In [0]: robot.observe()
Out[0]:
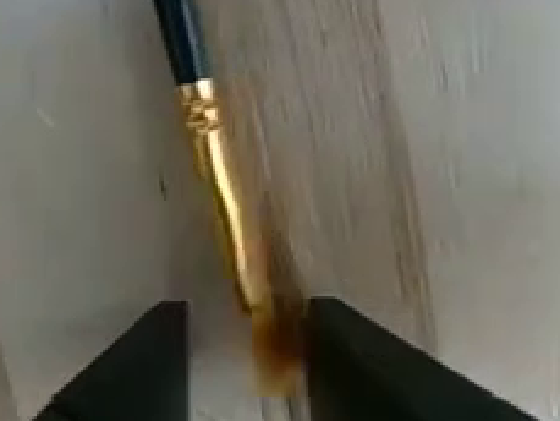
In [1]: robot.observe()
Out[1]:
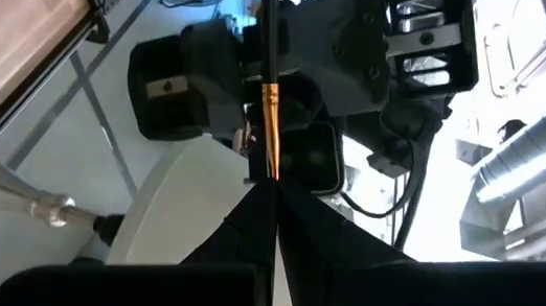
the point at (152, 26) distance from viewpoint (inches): 109.1
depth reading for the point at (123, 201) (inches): 125.4
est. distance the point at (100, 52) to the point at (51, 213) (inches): 85.8
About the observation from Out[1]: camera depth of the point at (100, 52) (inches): 86.3
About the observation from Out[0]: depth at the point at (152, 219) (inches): 4.1
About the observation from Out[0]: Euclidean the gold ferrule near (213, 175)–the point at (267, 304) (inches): 0.8
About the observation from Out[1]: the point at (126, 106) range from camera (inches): 107.4
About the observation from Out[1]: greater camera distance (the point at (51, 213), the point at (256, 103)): point at (51, 213)
